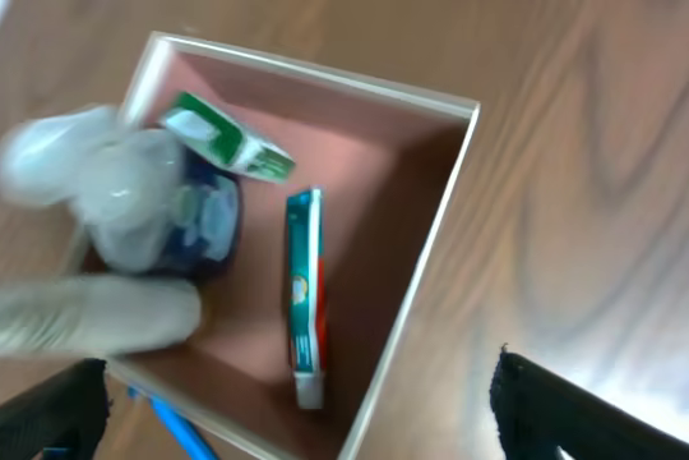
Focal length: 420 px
Measured from the fingertips, the container at (371, 133) is 21 centimeters away.
